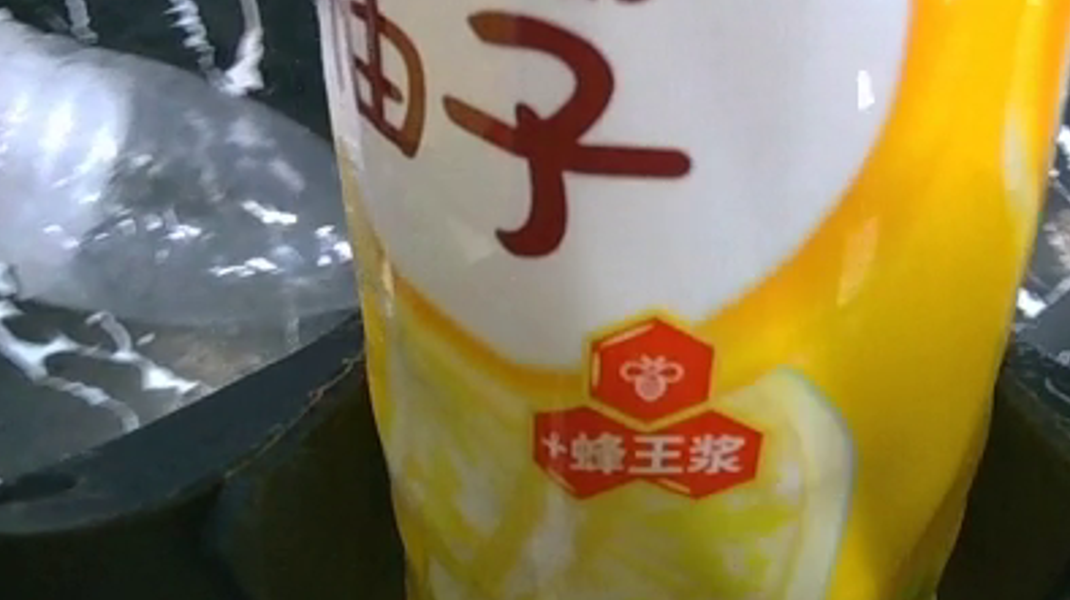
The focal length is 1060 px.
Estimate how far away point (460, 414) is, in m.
0.082
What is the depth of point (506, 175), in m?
0.070
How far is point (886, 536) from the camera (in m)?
0.091
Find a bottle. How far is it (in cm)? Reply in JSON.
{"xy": [4, 158], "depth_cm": 24.2}
